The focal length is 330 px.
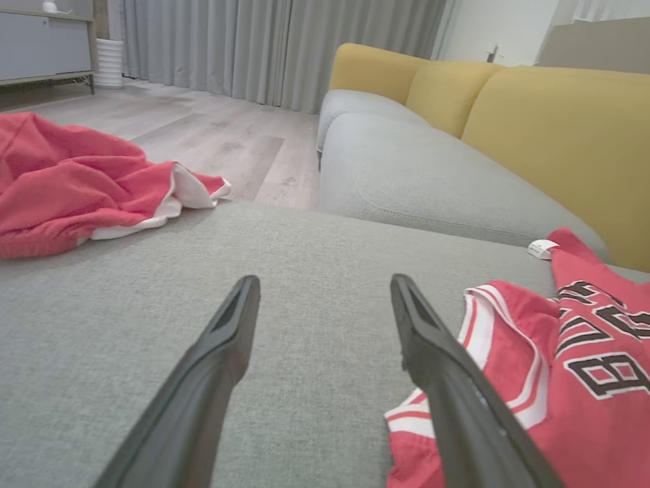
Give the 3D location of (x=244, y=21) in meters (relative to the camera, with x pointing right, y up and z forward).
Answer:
(-0.745, 2.071, 3.112)

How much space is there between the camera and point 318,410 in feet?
0.561

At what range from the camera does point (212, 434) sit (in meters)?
0.066

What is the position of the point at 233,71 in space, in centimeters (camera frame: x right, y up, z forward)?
(-89.8, 170.5, 331.2)

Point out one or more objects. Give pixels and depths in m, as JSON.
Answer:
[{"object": "jersey", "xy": [635, 421], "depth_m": 0.170}]

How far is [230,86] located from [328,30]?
1.097 m

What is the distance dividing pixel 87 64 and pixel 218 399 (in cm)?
302.9

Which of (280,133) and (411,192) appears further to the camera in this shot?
(280,133)

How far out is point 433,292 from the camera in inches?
10.91

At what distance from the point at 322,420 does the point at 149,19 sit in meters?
4.036

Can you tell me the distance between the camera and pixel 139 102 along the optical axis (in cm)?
243.2

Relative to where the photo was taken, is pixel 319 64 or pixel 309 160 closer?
pixel 309 160

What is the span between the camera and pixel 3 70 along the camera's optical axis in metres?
1.631

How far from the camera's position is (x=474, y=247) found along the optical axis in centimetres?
40.3

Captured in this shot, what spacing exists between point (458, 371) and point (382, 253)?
0.263 meters

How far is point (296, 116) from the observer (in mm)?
3147

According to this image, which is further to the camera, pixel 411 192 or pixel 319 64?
pixel 319 64

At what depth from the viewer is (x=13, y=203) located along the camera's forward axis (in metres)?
0.219
